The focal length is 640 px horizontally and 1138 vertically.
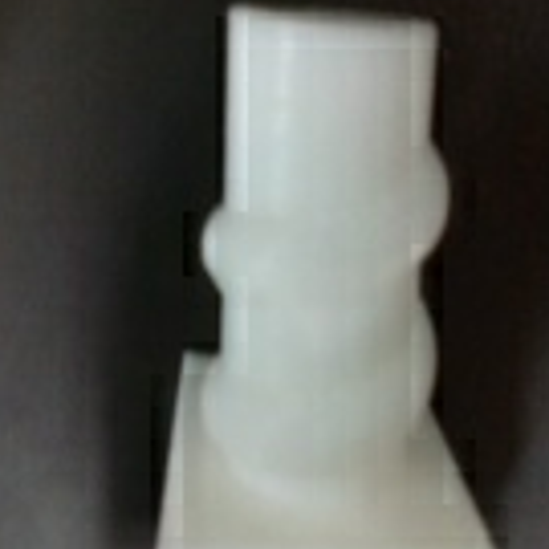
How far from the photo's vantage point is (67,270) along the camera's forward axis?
0.080 metres

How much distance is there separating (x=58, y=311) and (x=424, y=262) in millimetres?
47

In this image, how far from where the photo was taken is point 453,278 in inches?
3.26

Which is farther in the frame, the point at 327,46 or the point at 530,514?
the point at 530,514

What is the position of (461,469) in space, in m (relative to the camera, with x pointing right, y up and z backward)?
(0.025, -0.015, -0.086)

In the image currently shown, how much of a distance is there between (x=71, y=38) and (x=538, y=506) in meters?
0.069

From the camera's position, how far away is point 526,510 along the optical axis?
0.287 feet

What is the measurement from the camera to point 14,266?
0.080 m

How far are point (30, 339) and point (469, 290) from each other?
0.056 metres

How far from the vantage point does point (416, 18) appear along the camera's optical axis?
0.078m

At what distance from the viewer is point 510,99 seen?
80mm

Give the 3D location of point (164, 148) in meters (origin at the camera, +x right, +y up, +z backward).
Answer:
(-0.014, 0.009, -0.079)

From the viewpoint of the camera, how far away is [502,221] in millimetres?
82

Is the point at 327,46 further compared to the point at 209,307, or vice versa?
the point at 209,307

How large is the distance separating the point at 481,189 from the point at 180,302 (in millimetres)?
39

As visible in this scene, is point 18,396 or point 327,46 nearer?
point 327,46

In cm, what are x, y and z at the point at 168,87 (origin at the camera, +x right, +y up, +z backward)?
(-1.3, 1.3, -7.8)

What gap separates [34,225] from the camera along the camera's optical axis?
0.260 ft

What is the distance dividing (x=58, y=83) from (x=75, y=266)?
0.042 ft

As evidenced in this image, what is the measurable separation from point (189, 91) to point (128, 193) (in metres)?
0.010

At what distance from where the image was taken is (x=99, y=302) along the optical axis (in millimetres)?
81
